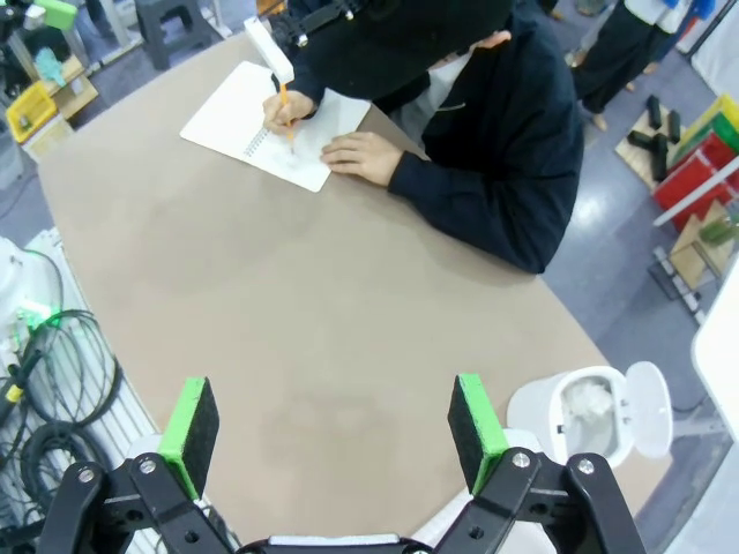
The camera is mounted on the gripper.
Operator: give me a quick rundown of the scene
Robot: A person in dark clothing is writing in an open spiral notebook at a beige table. A small white bin with its lid open sits at the right edge, and black gripper fingers with green edges are in the foreground. Coiled black cables are off to the left, and there's a busy workspace with other people's legs in the background.
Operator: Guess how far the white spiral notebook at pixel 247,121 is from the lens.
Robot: It's roughly 26.7 inches from the lens.
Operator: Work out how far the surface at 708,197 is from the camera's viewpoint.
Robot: Roughly 58.2 inches from the viewpoint.
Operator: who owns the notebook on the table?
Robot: Can't tell from the photo.
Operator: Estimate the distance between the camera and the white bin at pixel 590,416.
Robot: I'd say 19.8 inches.
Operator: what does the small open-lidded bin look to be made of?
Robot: Plastic, by the look of it.
